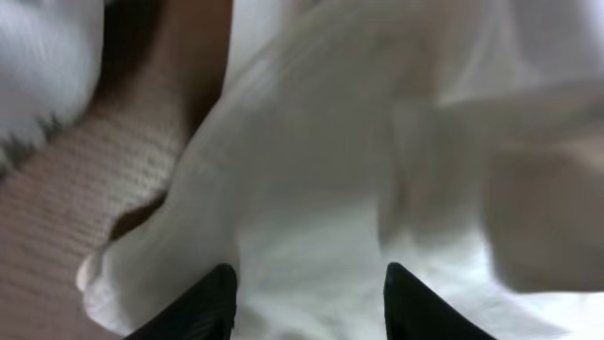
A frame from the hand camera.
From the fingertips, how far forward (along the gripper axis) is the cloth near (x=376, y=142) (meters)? 0.027
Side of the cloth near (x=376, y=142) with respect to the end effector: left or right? right
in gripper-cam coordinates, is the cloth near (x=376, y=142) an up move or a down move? up
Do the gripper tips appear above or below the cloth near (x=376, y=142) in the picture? below
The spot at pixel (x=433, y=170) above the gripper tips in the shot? yes
